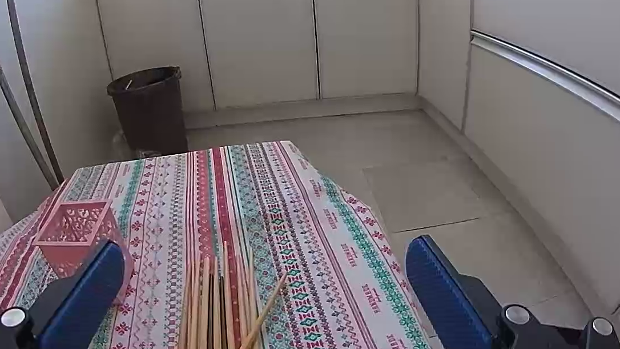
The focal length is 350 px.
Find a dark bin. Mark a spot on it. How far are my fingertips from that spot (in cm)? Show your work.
Where the fingertips would meet: pixel (268, 242), depth: about 12.9 cm
Dark bin: pixel (146, 99), depth: about 104.3 cm
Forward = object depth - fingertip depth = 104.3 - 12.9 = 91.4 cm
Right of the fingertips: about -37.0 cm
Down from the fingertips: about -17.8 cm
Distance = sqrt(forward^2 + right^2 + down^2) = sqrt(91.4^2 + (-37.0)^2 + (-17.8)^2) = 100.2 cm
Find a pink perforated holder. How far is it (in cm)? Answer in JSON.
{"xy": [73, 227], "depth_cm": 37.3}
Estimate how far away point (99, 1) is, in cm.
115.7
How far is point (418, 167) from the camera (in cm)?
101.3
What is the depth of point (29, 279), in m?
0.379
